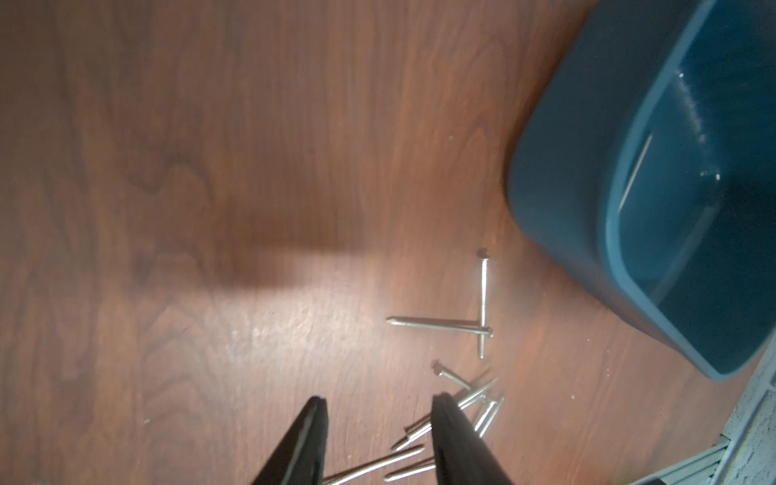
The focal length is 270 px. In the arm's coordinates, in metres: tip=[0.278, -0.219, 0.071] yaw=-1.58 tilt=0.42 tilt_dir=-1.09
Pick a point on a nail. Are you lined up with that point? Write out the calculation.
Nail: at (384, 460)
Where the gripper would land: (345, 314)
Error right in the image ≈ 0.023 m
Error up in the image ≈ -0.110 m
Image right, in the arm's axes = (cos(yaw), sin(yaw)) = (cos(-1.58), sin(-1.58)) = (-0.009, -1.000)
Image up, in the arm's axes = (-sin(yaw), cos(yaw)) = (1.000, -0.009)
Move = error right × image right + error up × image up = 0.023 × (-0.009, -1.000) + (-0.110) × (1.000, -0.009) = (-0.110, -0.022) m
New position = tip + move = (0.278, -0.219) + (-0.110, -0.022) = (0.168, -0.241) m
Length of the move = √((-0.110)² + (-0.022)²) = 0.112 m
Lined up (within 0.02 m)? 0.112 ≥ 0.02, so no
